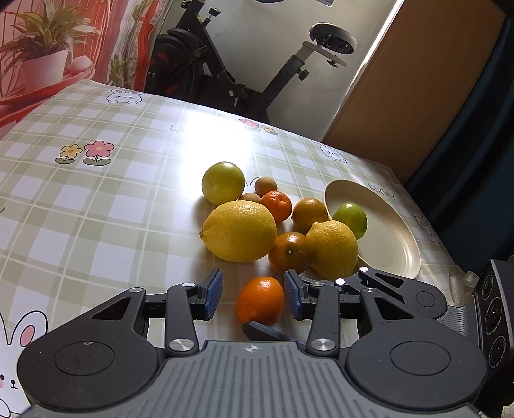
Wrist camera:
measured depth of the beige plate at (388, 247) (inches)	13
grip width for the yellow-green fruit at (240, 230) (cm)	6
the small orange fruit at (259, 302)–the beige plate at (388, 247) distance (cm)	27
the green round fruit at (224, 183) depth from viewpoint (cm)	25
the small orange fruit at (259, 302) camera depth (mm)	167
